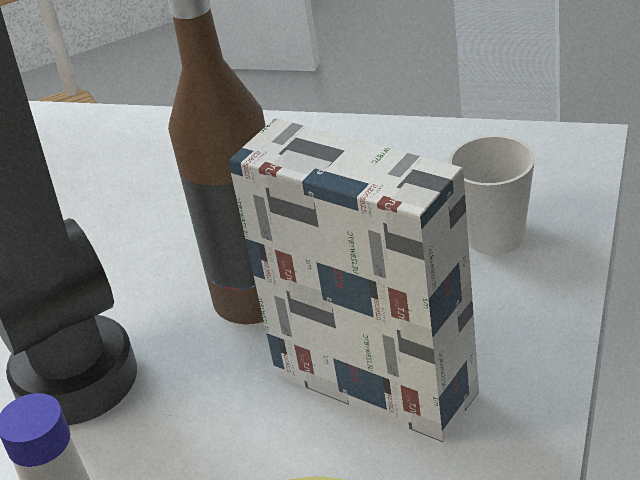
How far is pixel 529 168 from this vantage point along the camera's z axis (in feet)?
3.286

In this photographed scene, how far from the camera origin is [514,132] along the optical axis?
1194 millimetres

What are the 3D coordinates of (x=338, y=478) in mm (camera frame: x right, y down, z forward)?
(13, 173, 861)

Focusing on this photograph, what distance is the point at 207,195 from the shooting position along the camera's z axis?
3.085 feet

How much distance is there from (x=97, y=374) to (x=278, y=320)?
0.155 meters

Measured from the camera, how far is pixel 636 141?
271.7 cm

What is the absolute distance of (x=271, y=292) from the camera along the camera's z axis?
903 mm

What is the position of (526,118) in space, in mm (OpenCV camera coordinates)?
(450, -265, 2591)

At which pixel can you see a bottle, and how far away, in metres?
[204,153], 0.913 metres

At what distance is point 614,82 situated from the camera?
291.7 centimetres

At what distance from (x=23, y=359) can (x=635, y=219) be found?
1783mm

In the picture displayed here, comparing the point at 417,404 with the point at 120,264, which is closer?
the point at 417,404

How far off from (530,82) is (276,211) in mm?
1786

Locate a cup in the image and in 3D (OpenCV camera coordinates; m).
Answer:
[495,201], at (0.148, -0.033, 1.004)

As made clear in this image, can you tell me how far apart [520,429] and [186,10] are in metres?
0.397

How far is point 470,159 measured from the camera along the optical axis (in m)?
1.051

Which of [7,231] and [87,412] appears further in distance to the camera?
[87,412]

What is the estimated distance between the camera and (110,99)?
10.420ft

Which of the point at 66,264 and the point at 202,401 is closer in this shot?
the point at 66,264
